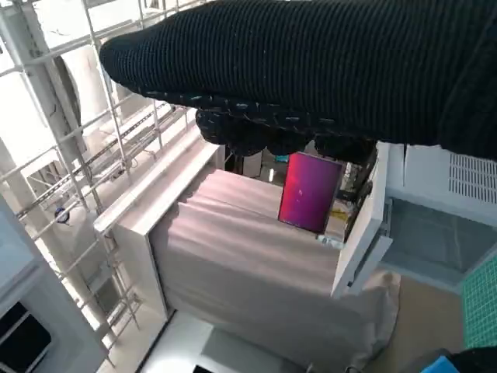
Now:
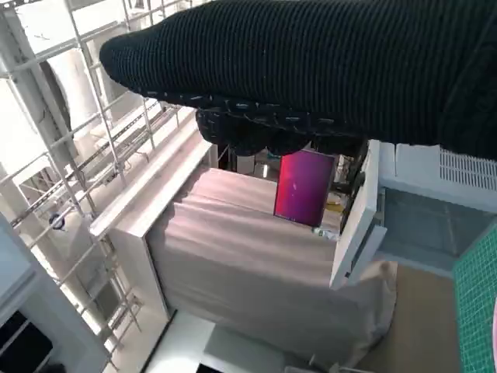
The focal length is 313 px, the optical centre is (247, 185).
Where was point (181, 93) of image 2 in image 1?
on the gripper
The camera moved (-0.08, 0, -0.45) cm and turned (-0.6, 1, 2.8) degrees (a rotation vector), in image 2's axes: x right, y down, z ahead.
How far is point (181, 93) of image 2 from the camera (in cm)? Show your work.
In image 1: it moves with the camera, so can't triangulate
Estimated depth: about 8.2 cm
